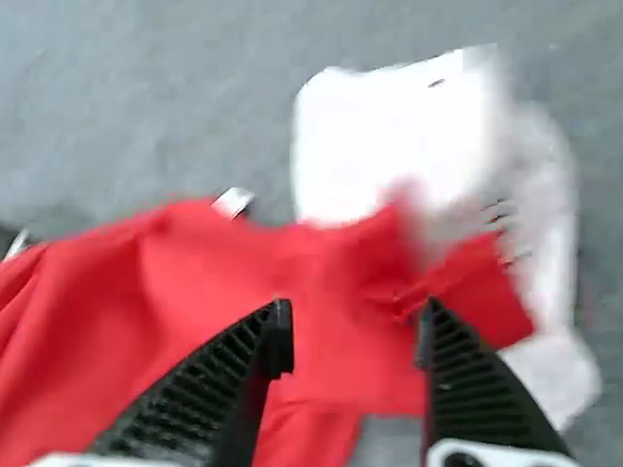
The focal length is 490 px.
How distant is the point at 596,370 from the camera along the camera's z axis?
23.5 centimetres

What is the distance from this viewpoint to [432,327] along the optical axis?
115 mm

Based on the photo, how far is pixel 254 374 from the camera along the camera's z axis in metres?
0.107

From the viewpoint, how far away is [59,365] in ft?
0.841

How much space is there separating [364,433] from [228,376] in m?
0.173

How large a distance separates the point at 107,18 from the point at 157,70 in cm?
5.0

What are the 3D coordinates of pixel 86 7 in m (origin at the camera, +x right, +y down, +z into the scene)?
(-0.146, -0.147, 0.321)

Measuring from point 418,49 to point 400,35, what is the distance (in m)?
0.014

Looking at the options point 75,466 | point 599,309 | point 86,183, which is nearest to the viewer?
point 75,466

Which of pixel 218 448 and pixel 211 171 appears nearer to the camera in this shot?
pixel 218 448

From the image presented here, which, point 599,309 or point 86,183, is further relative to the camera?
point 86,183

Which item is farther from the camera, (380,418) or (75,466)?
(380,418)

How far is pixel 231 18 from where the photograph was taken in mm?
306

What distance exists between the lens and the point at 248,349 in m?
0.112

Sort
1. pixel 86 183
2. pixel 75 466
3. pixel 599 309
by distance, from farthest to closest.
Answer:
pixel 86 183 → pixel 599 309 → pixel 75 466

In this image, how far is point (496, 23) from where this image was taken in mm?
273

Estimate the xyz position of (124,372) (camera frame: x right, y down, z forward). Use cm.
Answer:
(-9.9, 7.3, 26.0)

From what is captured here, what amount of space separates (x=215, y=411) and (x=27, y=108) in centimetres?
30.4

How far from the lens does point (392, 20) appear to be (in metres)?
0.284

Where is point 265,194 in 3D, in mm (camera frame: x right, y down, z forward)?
(-26, -22, 279)

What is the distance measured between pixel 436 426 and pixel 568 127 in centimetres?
22.3

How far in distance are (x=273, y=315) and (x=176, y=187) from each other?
0.183m

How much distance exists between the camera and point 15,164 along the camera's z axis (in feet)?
1.029
